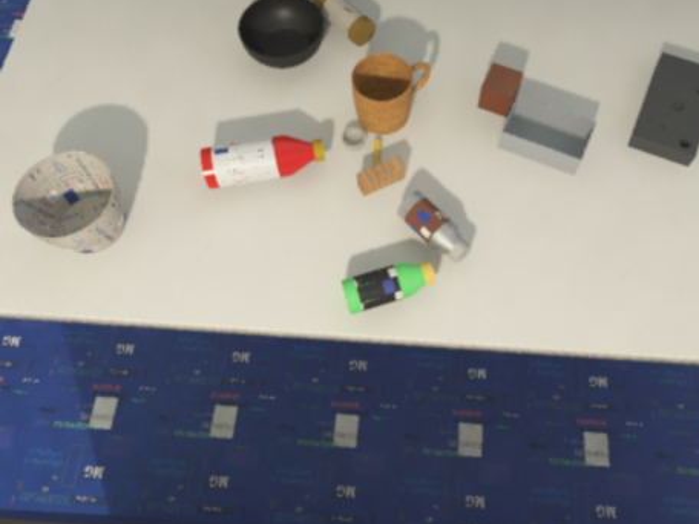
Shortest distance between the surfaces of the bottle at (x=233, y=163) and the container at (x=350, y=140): 2.9 cm
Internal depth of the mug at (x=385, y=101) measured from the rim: 7.8 cm
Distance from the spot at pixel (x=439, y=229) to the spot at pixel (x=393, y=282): 9.6 cm
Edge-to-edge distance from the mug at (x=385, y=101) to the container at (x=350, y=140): 1.0 cm
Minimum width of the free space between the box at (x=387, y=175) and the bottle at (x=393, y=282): 12.3 cm
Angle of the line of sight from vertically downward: 24°
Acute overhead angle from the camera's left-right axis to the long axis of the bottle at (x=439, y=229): 49°
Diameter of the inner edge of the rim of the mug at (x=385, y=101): 8.2 cm
